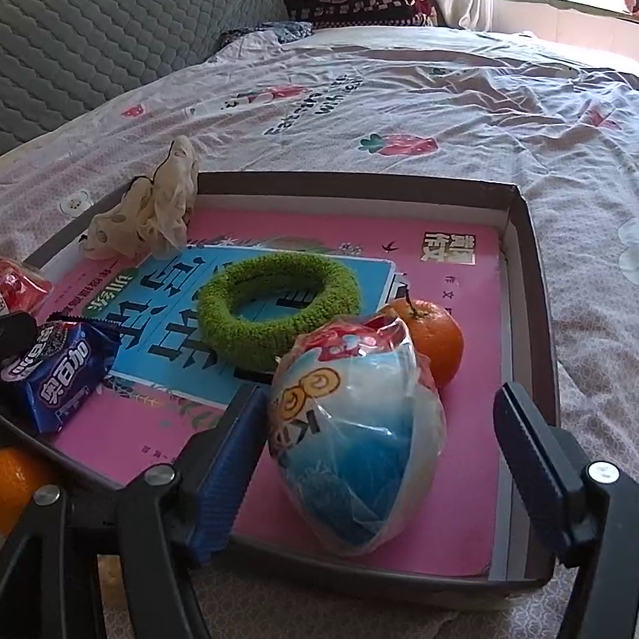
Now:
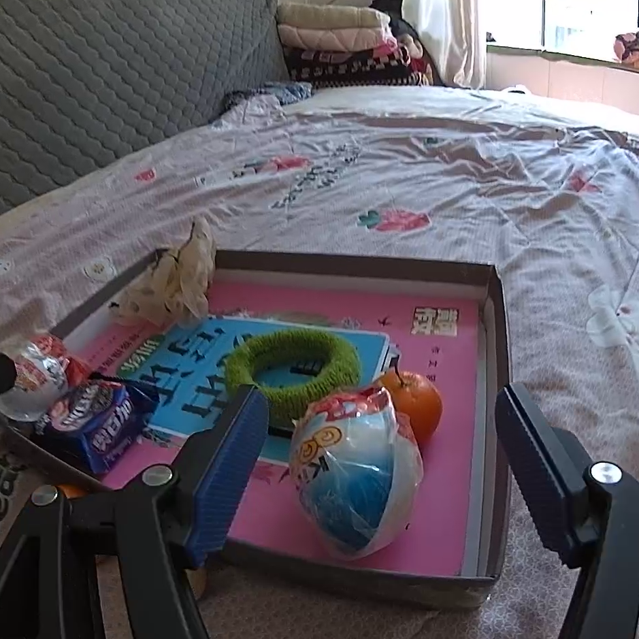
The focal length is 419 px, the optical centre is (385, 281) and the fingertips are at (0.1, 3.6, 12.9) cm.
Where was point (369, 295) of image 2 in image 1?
[372, 219]
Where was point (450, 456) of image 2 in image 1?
[474, 411]
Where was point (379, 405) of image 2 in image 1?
[393, 340]
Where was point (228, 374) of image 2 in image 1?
[201, 307]
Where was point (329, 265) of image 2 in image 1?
[324, 185]
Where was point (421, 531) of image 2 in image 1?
[440, 515]
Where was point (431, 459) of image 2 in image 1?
[454, 412]
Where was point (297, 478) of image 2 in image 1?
[275, 440]
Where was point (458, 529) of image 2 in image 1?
[486, 514]
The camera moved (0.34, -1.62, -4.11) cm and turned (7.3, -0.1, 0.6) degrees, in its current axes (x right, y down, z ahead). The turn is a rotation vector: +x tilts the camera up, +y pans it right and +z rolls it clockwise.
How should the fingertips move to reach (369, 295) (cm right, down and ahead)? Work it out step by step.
Match in image 1: (372, 219)
Lens distortion: small
Without the rotation = (372, 219) rotated by (-7.3, 0.1, -0.6) degrees = (373, 273)
Parallax in y = 273 - 295 = -22 px
Pixels from centre = 273 - 281 = -8 px
Depth = (focal length × move down - pixels from centre × move ahead) / parallax = (419 × (-1.62) - (-8) × (-4.11)) / (-22) = (-678.78 - 32.88) / (-22) = -711.66 / (-22) = 32.3 cm
Right of the camera = (x - centre x) × depth / focal length = (369 - 385) × 32.3 / 419 = -1.2 cm
Down from the camera = (y - centre y) × depth / focal length = (295 - 281) × 32.3 / 419 = 1.1 cm
From the fingertips = (right, down, depth) - fingertips = (-1.2, 1.1, 32.3) - (0.1, 3.6, 12.9) = (-1.3, -2.5, 19.4) cm
Would closing now pinch that exact spot? no
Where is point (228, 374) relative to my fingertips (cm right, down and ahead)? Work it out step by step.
Match in image 1: (201, 307)
Lens distortion: large, but it has little effect on this depth
Without the rotation = (201, 307) rotated by (-7.3, 0.1, -0.6) degrees = (199, 363)
Parallax in x = 199 - 228 = -29 px
Pixels from centre = 199 - 385 = -186 px
Depth = (focal length × move right - pixels from centre × move ahead) / parallax = (419 × 0.34 - (-186) × (-4.11)) / (-29) = (142.46 - 764.46) / (-29) = -622 / (-29) = 21.4 cm
Right of the camera ≈ -8.6 cm
Down from the camera ≈ 5.1 cm
From the fingertips = (right, down, depth) - fingertips = (-8.6, 5.1, 21.4) - (0.1, 3.6, 12.9) = (-8.7, 1.5, 8.5) cm
Would closing now pinch that exact spot? no
